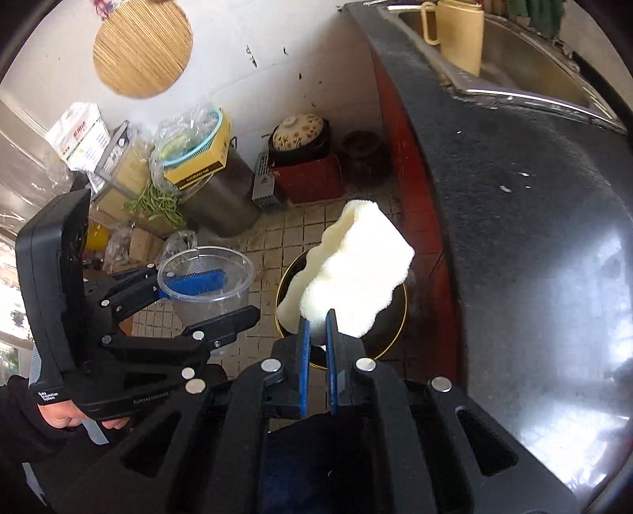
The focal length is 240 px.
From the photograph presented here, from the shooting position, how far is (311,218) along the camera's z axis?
1094 millimetres

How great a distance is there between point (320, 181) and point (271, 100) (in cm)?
41.8

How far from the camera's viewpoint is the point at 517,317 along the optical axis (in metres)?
0.114

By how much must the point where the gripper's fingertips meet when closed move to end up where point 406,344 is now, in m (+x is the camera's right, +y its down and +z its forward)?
(0.306, 0.260, 0.646)

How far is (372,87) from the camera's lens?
768 mm

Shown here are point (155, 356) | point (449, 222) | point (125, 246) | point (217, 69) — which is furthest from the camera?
point (125, 246)

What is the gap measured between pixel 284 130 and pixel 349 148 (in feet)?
0.892

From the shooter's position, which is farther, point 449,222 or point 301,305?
point 449,222

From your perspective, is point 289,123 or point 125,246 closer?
point 289,123

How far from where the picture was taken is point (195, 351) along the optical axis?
0.382 feet

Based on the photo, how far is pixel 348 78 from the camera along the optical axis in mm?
742

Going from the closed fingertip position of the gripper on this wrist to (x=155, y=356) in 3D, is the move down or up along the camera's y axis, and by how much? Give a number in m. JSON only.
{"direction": "down", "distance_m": 0.018}

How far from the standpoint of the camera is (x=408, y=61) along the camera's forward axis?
8.77 inches

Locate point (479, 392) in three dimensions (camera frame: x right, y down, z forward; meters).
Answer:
(0.099, 0.081, 0.108)

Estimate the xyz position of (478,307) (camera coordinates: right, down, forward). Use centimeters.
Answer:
(9.9, 3.0, 12.6)

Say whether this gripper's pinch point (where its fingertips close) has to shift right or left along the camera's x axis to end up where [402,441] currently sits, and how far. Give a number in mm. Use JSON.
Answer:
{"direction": "right", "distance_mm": 20}

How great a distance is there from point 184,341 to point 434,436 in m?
0.130

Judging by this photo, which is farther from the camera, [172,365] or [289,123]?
[289,123]

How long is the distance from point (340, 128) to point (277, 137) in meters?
0.307

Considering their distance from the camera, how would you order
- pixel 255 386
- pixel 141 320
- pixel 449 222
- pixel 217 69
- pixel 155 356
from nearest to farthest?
pixel 255 386
pixel 155 356
pixel 449 222
pixel 217 69
pixel 141 320

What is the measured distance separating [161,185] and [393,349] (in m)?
1.054

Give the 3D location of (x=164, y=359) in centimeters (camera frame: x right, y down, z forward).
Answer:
(-8.7, 5.7, 10.9)

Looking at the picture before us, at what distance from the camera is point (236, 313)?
0.492ft

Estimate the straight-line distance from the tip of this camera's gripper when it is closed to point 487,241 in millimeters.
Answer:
124

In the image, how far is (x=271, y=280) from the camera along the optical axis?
104.6 centimetres

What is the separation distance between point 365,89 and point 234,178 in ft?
2.158

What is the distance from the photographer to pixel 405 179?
1.977 feet
